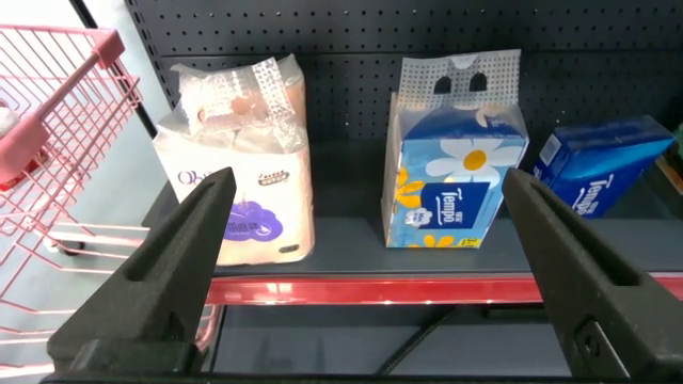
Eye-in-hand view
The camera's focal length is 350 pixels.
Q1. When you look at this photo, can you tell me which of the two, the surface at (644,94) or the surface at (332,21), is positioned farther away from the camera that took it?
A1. The surface at (644,94).

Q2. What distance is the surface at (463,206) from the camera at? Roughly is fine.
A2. 0.43 m.

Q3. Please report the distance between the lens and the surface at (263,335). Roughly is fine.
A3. 0.80 m.

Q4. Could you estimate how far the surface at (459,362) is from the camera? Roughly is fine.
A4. 0.76 m.

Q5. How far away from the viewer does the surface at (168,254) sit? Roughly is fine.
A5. 0.09 m.

